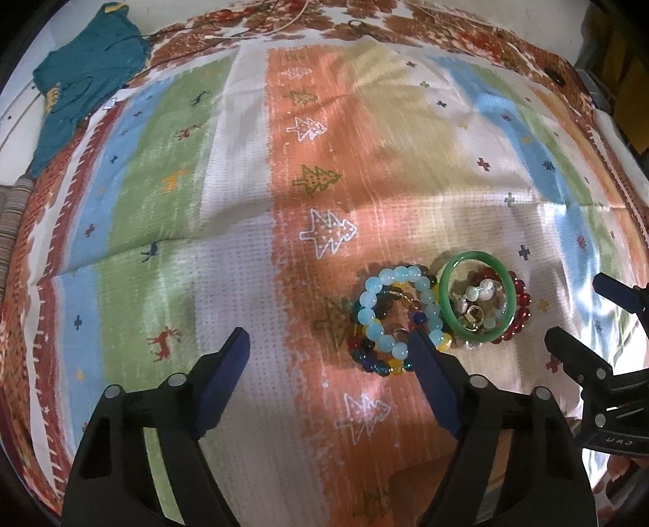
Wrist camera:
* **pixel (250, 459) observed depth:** 12.6 cm.
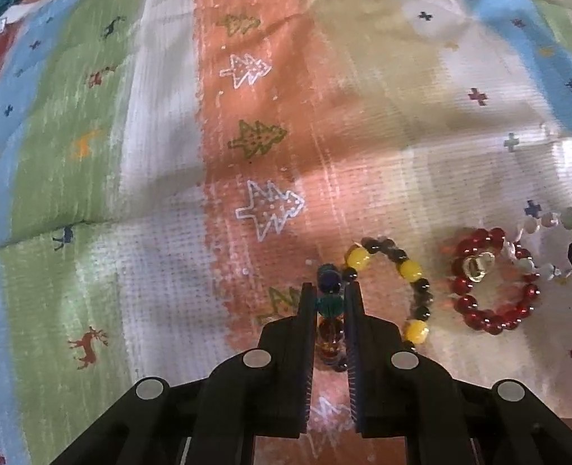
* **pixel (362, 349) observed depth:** 8.1 cm.
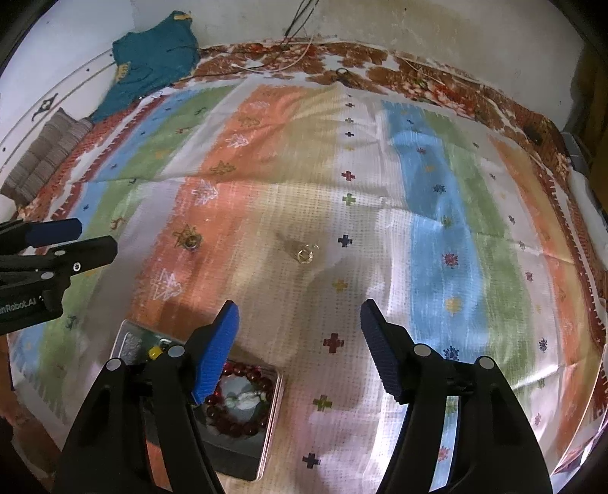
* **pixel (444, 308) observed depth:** 22.4 cm.
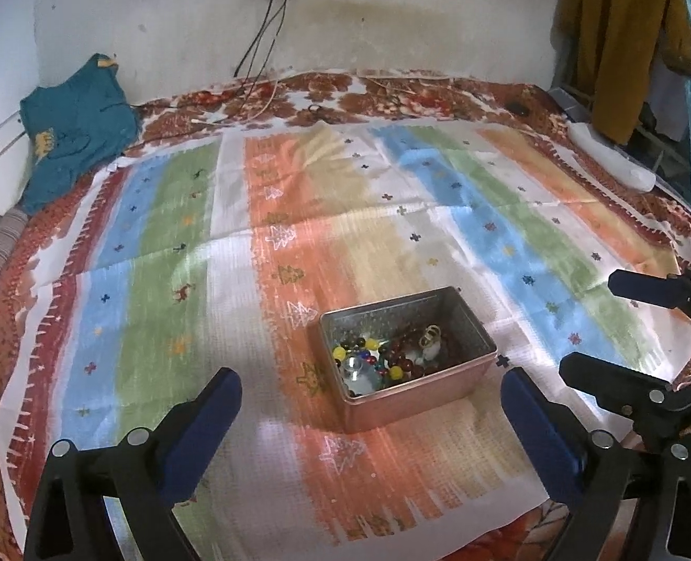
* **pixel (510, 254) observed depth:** 45.2 cm.
